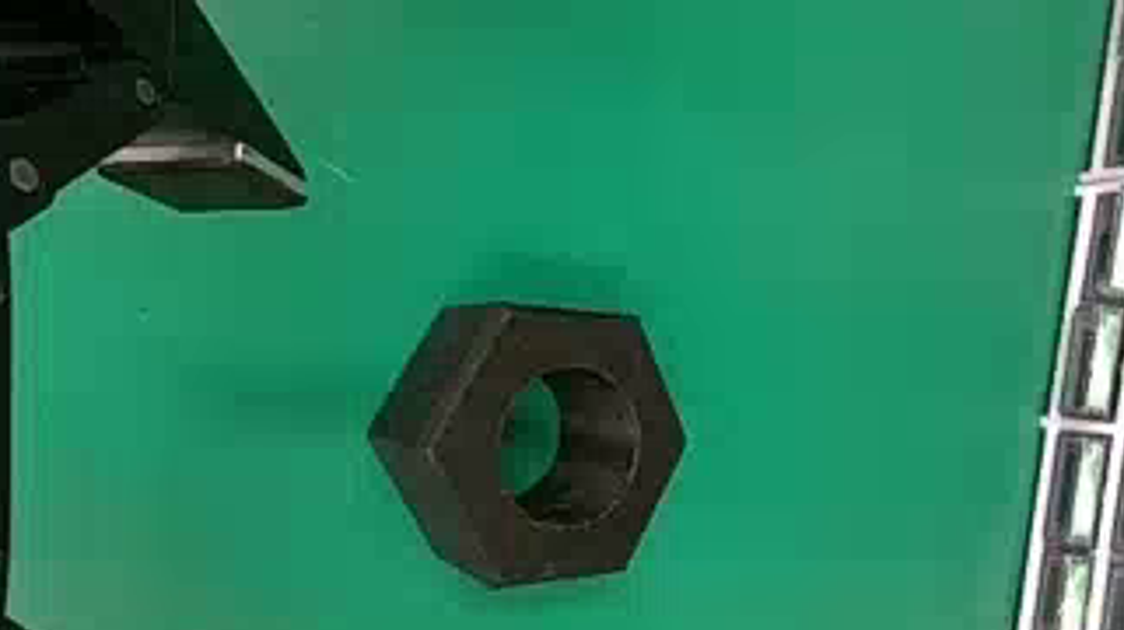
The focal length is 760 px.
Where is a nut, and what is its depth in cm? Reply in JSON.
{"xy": [484, 449], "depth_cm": 22.0}
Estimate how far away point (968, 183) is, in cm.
44.4
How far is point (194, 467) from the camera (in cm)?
22.3
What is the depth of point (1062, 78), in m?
0.495
